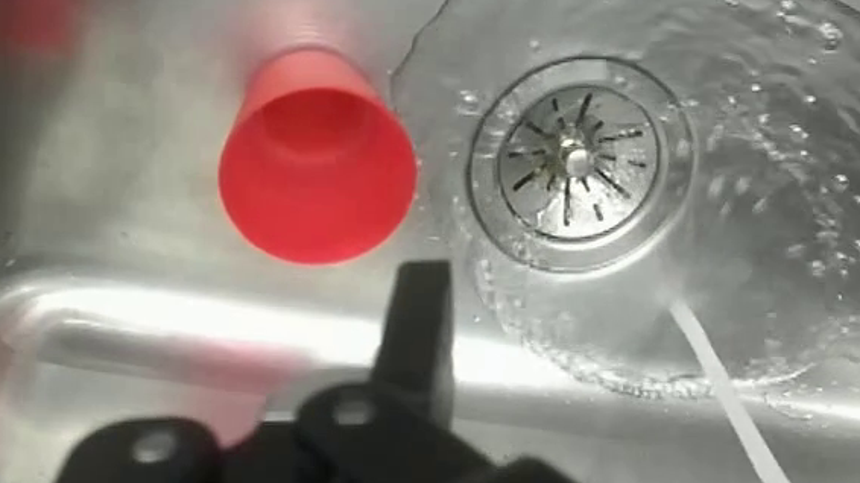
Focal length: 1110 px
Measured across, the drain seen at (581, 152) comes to 10.9 cm.
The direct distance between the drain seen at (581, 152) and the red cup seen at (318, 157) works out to 12.5 cm.
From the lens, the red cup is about 51.5 cm away.
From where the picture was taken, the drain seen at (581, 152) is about 54.4 cm away.
